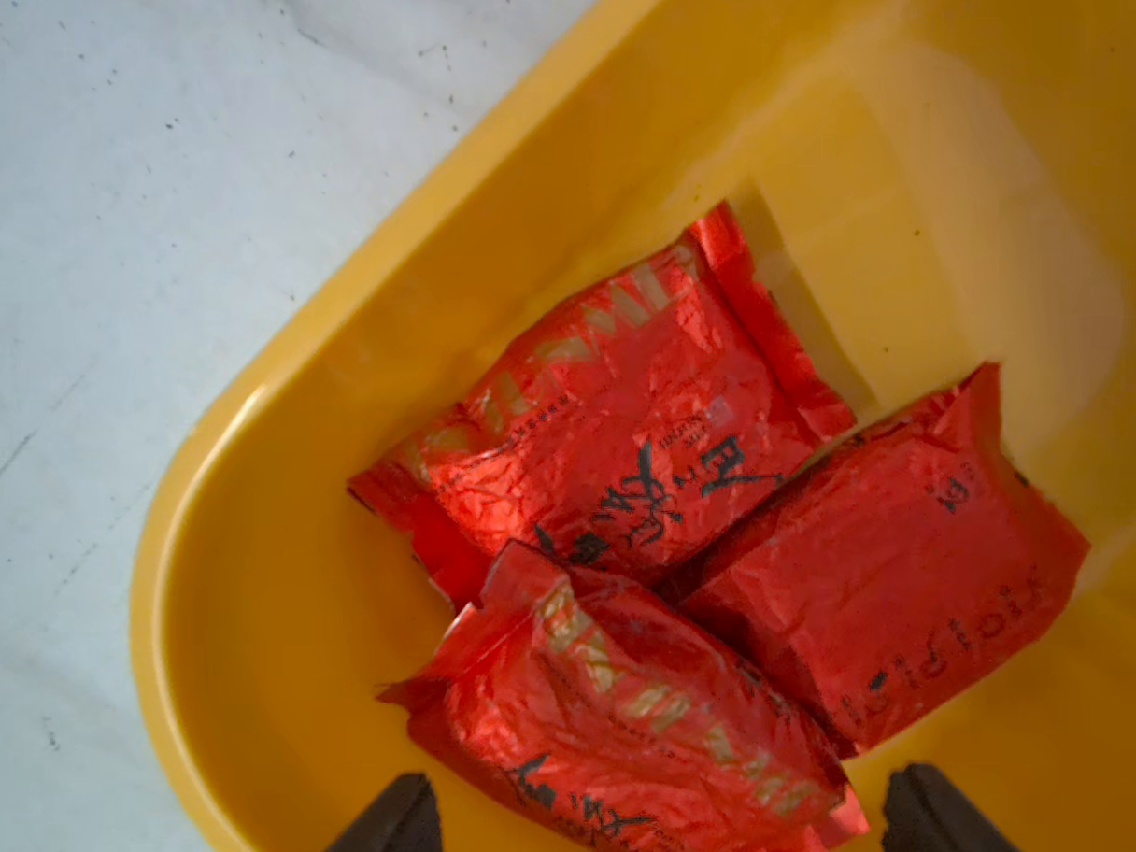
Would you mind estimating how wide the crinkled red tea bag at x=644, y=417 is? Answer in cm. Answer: 5.7
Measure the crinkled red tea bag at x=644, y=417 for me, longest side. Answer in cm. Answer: 9.0
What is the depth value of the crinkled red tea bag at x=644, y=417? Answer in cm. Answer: 13.2
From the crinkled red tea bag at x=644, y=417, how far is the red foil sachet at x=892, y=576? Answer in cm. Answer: 6.4
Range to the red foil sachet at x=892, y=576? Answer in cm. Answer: 13.8
